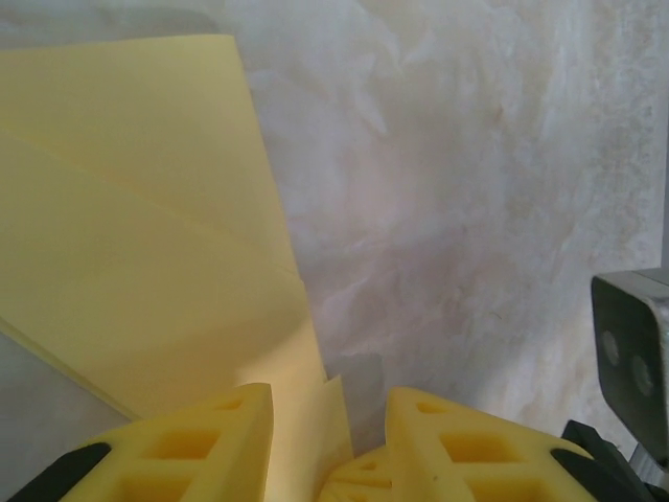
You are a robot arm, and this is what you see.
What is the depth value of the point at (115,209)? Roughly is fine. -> 8 centimetres
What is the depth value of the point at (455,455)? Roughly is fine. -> 7 centimetres
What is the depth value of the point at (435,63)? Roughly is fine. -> 15 centimetres
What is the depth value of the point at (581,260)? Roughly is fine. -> 28 centimetres
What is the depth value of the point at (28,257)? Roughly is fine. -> 7 centimetres
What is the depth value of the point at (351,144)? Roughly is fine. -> 13 centimetres
